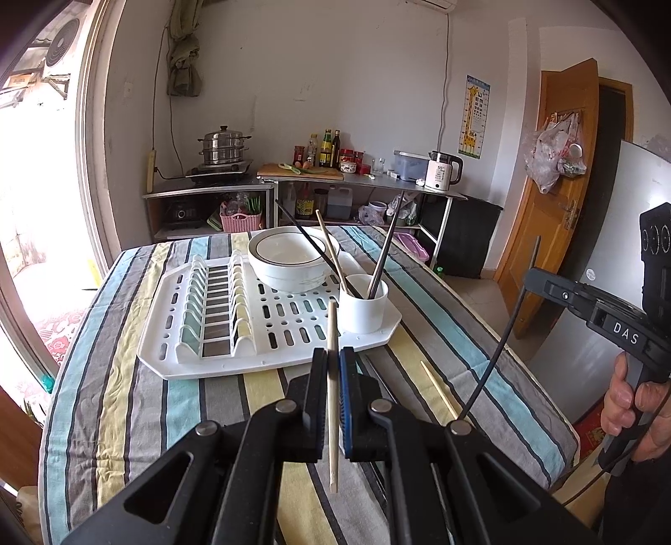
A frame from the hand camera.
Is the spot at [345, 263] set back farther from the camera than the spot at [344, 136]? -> No
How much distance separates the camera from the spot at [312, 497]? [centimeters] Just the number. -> 18.4
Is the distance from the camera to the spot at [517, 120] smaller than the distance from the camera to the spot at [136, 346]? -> No
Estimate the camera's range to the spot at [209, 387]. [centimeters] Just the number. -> 27.3
